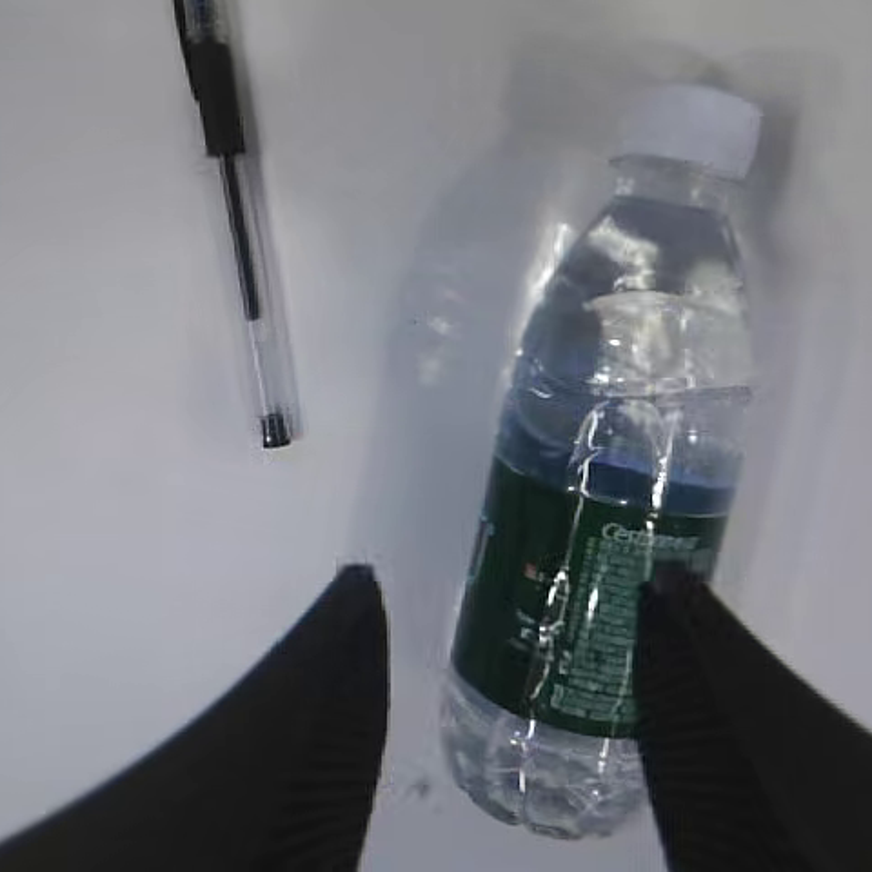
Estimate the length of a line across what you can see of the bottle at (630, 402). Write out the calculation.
Actual span ≈ 17.4 cm
Edges: (525, 823), (708, 90)
Span in pixels = √((708 − 525)² + (823 − 90)²) = 755 px
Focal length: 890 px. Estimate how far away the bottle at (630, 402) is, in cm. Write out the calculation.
Depth = focal length × actual span / span in pixels = 890 × 17.4 / 755 = 20.5 cm
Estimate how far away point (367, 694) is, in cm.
10.4
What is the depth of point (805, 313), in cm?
24.2
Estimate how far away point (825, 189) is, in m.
0.24
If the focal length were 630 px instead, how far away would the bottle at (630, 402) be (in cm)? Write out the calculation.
Depth = focal length × actual span / span in pixels = 630 × 17.4 / 755 = 14.5 cm
